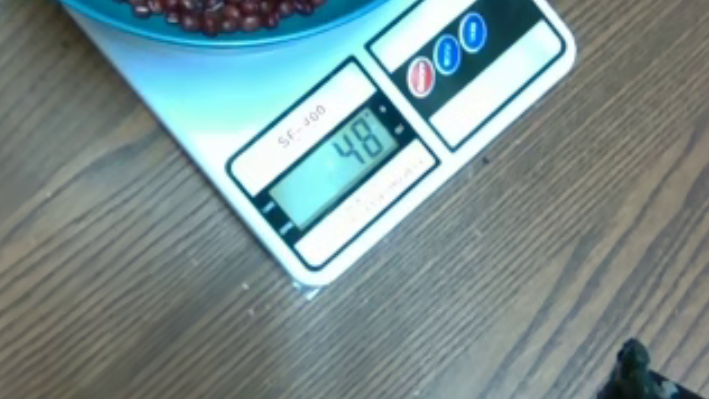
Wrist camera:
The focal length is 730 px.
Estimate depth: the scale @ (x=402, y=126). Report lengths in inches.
11.5 inches
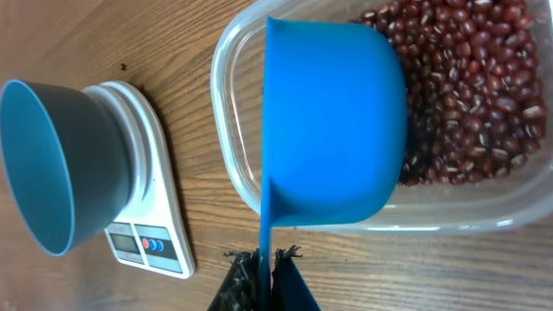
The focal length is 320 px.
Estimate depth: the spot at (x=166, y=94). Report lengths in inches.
12.5 inches
